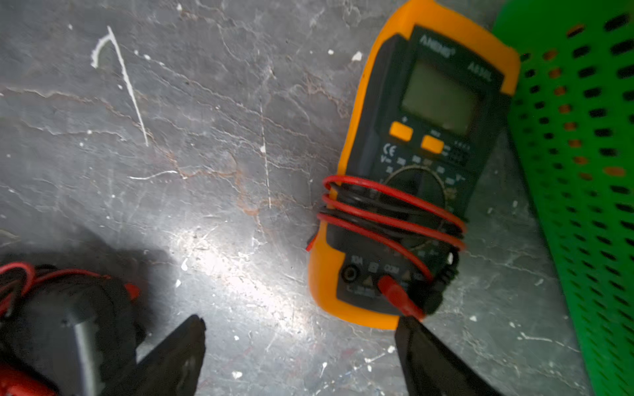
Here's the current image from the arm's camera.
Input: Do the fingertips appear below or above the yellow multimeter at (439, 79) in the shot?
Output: below
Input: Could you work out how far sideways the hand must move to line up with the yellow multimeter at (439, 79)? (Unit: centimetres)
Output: right: 5.8 centimetres
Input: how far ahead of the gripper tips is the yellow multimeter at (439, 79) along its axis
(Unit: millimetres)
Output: about 47 millimetres
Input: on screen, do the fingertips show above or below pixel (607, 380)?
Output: above
